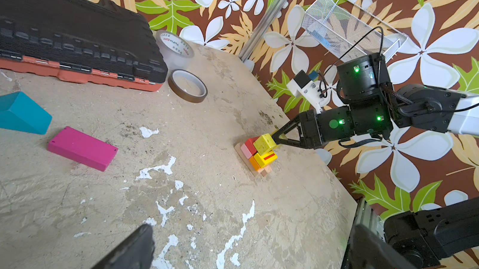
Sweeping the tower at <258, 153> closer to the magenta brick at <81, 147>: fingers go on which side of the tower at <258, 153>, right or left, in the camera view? Right
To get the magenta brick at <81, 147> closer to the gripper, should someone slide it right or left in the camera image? Right
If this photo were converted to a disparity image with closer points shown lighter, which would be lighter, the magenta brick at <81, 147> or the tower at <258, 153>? The magenta brick
